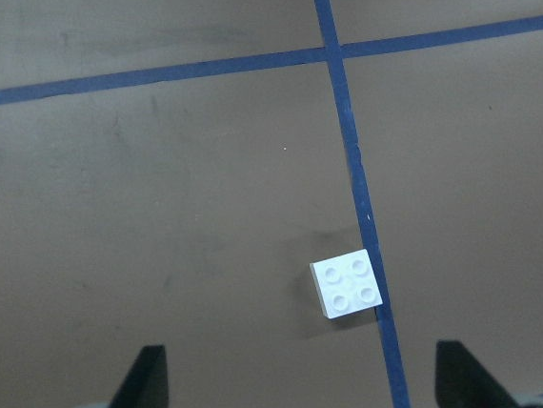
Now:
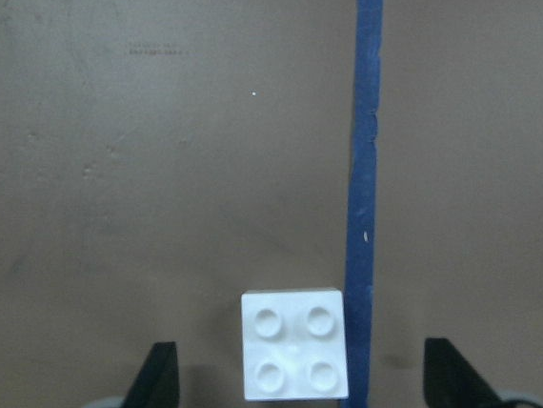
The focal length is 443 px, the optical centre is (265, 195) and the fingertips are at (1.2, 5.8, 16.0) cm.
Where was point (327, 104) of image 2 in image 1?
[328, 146]
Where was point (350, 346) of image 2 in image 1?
[376, 277]
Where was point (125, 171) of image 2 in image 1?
[219, 210]
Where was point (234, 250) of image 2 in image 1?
[295, 242]
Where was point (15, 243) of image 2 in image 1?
[164, 269]
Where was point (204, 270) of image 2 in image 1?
[280, 257]
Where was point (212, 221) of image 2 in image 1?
[278, 228]
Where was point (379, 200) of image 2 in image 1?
[371, 195]
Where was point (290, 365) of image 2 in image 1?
[349, 294]
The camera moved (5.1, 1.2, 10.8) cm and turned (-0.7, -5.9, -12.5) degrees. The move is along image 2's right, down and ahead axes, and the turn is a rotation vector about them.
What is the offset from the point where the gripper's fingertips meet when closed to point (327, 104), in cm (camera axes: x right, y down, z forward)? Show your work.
Match in image 1: (328, 146)
Lens distortion: small
With the camera's turn undone = (328, 146) rotated by (0.7, 5.9, 12.5) degrees = (385, 160)
Disparity in x = 385 − 327 = 58 px
Pixels from centre = 385 − 265 = 120 px
Depth = (focal length × move right − pixels from centre × move ahead) ÷ disparity = (443 × 5.1 − 120 × 10.8) ÷ 58 = (2259.3 − 1296) ÷ 58 = 963.3 ÷ 58 = 16.6 cm
Right of the camera = (x − centre x) × depth ÷ focal length = (327 − 265) × 16.6 ÷ 443 = 2.3 cm
Down from the camera = (y − centre y) × depth ÷ focal length = (104 − 195) × 16.6 ÷ 443 = -3.4 cm
From the fingertips = (right, down, depth) − fingertips = (2.3, -3.4, 16.6) − (1.2, 5.8, 16.0) = (1.1, -9.2, 0.6) cm
Would the fingertips close on that exact spot? no
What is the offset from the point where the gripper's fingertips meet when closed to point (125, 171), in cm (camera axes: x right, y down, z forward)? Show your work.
Match in image 1: (219, 210)
Lens distortion: small
With the camera's turn undone = (219, 210) rotated by (0.7, 5.9, 12.5) degrees = (263, 199)
Disparity in x = 263 − 125 = 138 px
Pixels from centre = 263 − 265 = -2 px
Depth = (focal length × move right − pixels from centre × move ahead) ÷ disparity = (443 × 5.1 − (-2) × 10.8) ÷ 138 = (2259.3 − (-21.6)) ÷ 138 = 2280.9 ÷ 138 = 16.5 cm
Right of the camera = (x − centre x) × depth ÷ focal length = (125 − 265) × 16.5 ÷ 443 = -5.2 cm
Down from the camera = (y − centre y) × depth ÷ focal length = (171 − 195) × 16.5 ÷ 443 = -0.9 cm
From the fingertips = (right, down, depth) − fingertips = (-5.2, -0.9, 16.5) − (1.2, 5.8, 16.0) = (-6.4, -6.7, 0.5) cm
Would the fingertips close on that exact spot? no
